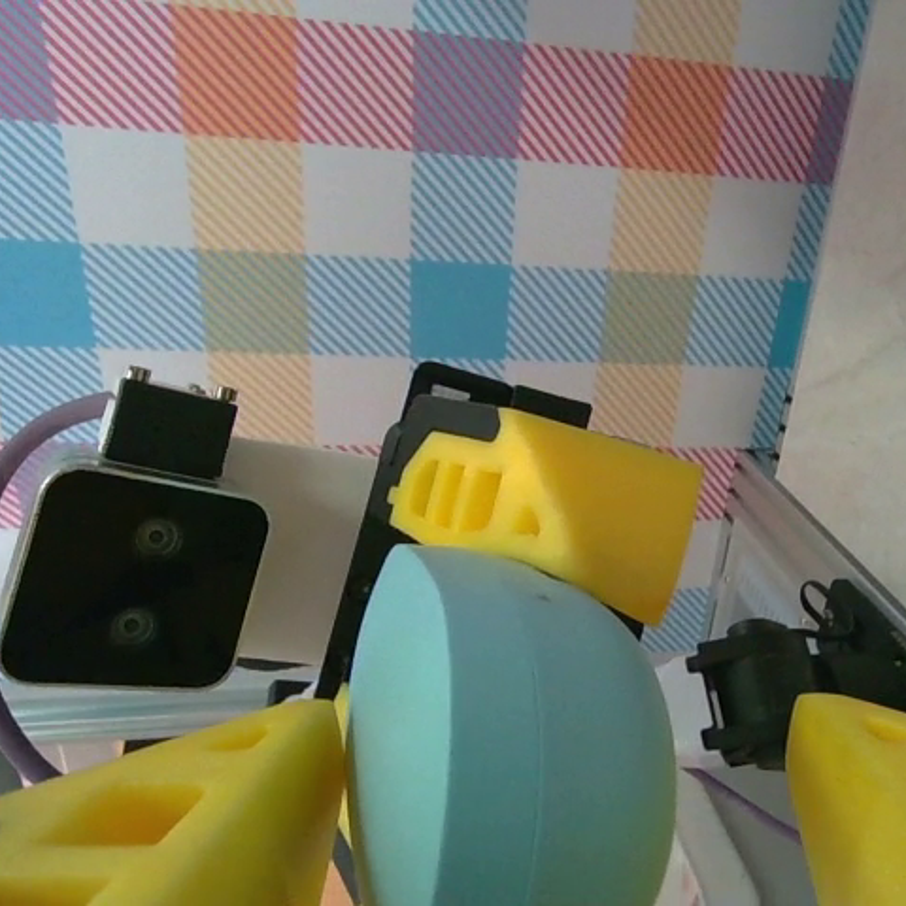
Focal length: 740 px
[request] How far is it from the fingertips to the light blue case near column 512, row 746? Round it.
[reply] ~0.03 m.
